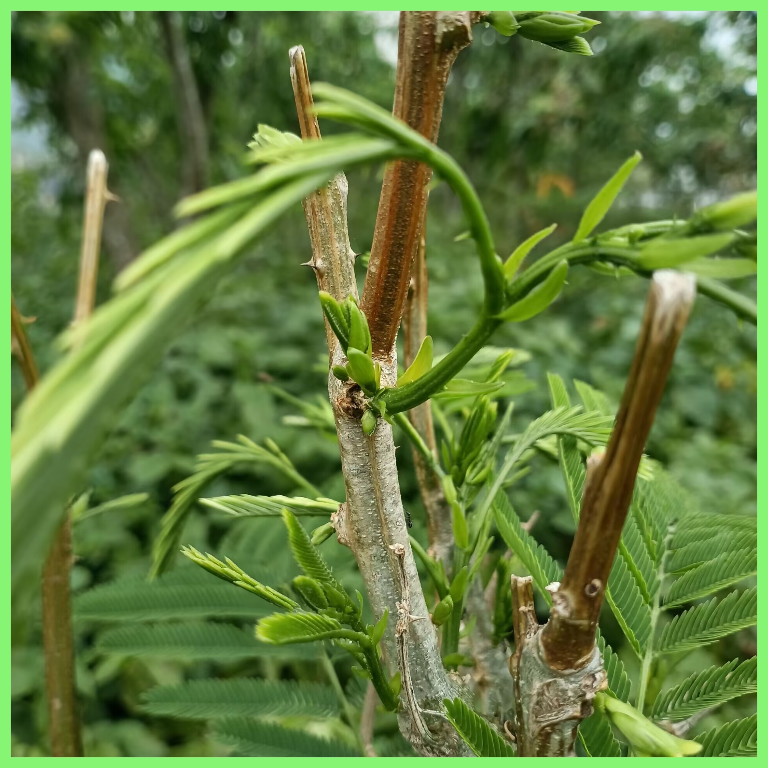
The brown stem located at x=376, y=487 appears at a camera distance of 254 mm.
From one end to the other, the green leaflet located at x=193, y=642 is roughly 89 mm.
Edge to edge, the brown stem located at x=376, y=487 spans 15 mm.
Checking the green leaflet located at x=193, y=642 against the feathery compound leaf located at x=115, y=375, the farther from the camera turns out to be the green leaflet.
